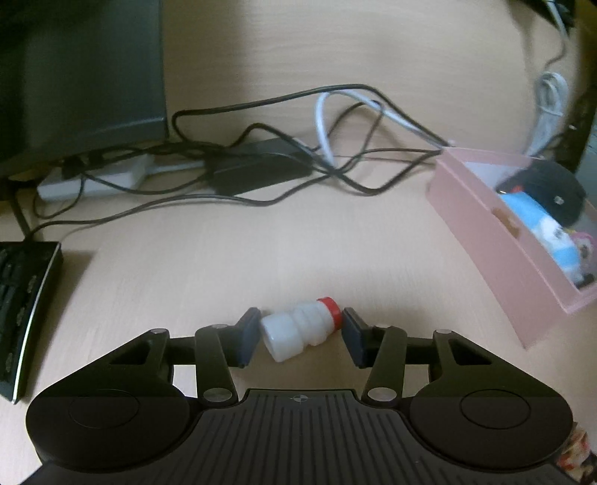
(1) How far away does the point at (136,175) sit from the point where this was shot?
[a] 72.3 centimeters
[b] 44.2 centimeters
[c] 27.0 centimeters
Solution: c
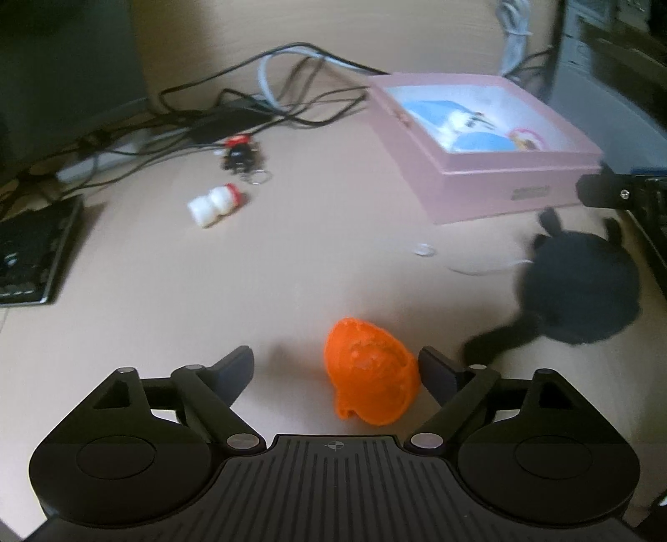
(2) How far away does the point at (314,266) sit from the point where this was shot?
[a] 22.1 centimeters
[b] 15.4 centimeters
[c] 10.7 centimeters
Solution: a
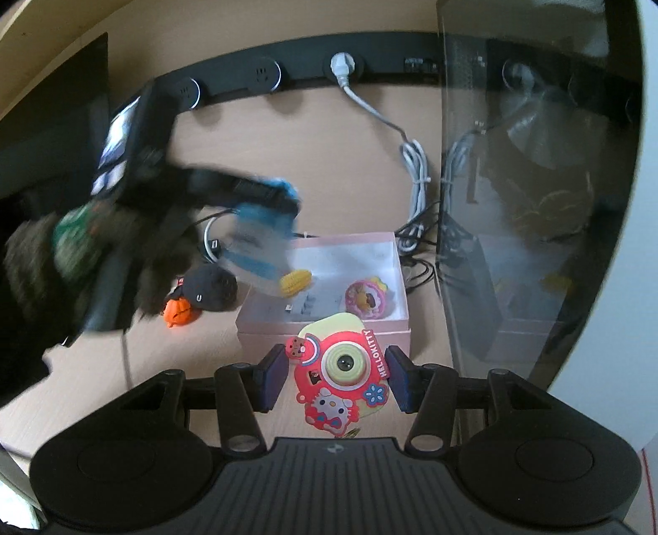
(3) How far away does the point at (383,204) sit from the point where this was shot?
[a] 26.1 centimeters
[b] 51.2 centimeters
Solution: b
